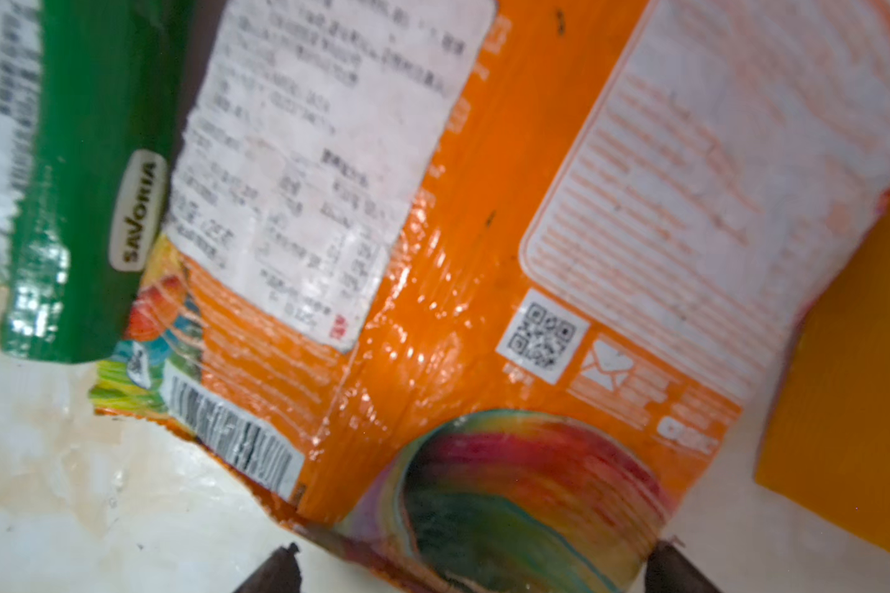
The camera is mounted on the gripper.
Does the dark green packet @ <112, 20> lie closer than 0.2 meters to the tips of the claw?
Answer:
yep
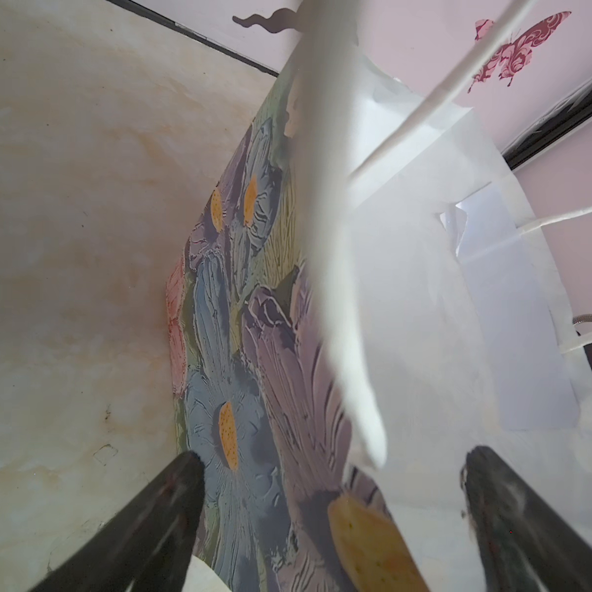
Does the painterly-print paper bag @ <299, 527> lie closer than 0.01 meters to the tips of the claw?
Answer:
nope
